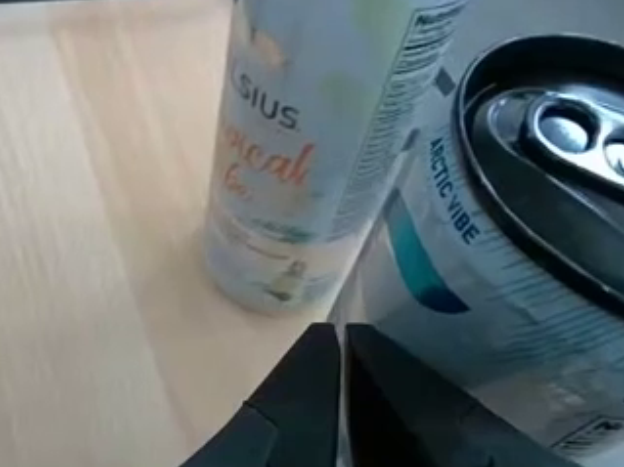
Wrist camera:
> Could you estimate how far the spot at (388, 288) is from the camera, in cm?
10.7 centimetres
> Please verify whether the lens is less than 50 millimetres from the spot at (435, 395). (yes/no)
No
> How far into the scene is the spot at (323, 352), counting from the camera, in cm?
9.1 centimetres
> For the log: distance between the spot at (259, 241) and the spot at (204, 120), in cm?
11.1 centimetres
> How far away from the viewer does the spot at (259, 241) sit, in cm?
20.4 centimetres
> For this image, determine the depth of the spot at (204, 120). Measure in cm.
29.4 centimetres
